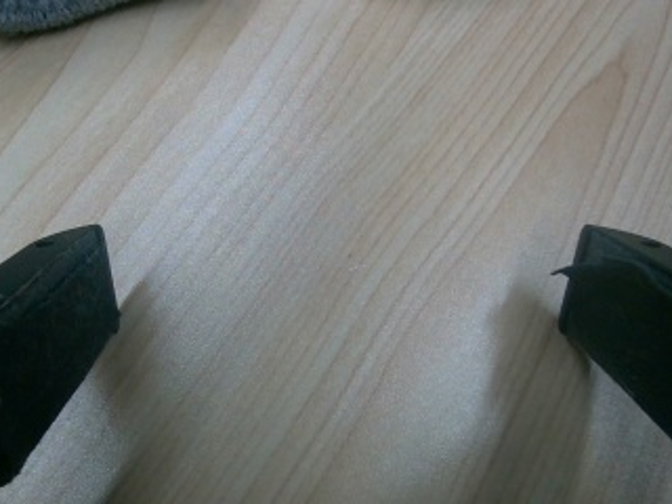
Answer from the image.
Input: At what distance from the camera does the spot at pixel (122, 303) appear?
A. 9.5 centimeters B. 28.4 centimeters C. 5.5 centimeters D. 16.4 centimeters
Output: A
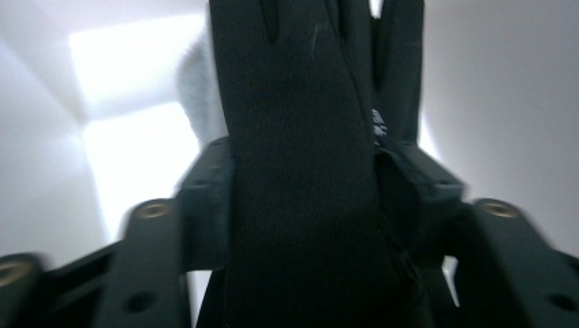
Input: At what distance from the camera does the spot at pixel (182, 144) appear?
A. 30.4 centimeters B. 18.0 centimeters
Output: B
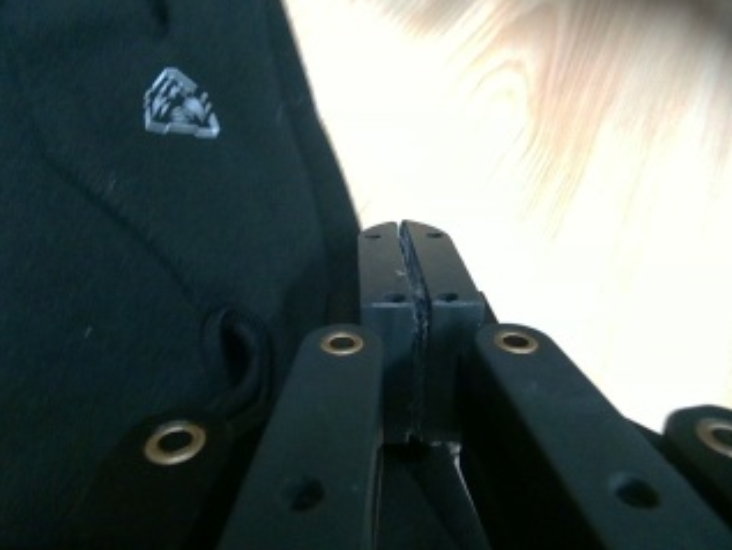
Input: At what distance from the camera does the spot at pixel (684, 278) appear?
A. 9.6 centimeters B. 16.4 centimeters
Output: B
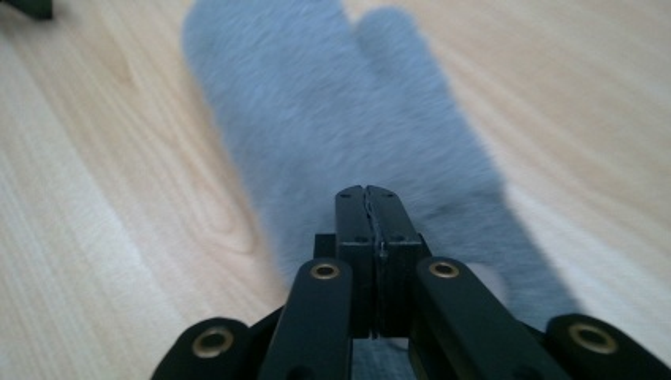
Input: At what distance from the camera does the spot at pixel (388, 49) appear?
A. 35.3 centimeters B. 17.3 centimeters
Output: B
